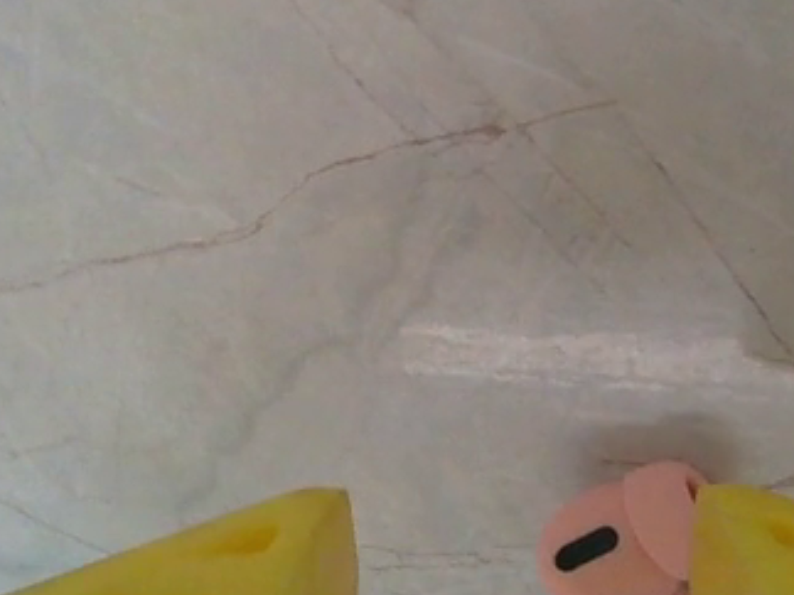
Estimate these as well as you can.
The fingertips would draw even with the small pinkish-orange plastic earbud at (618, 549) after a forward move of 1.3 centimeters.
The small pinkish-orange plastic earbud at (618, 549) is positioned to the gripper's right.
